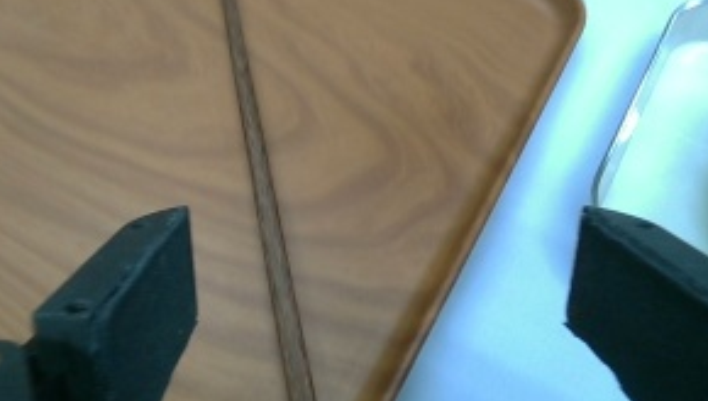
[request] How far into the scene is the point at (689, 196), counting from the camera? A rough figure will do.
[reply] 19 cm
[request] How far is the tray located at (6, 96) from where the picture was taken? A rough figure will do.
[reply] 19 cm
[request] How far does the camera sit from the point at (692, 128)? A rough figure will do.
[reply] 21 cm
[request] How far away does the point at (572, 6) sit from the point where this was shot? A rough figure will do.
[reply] 22 cm
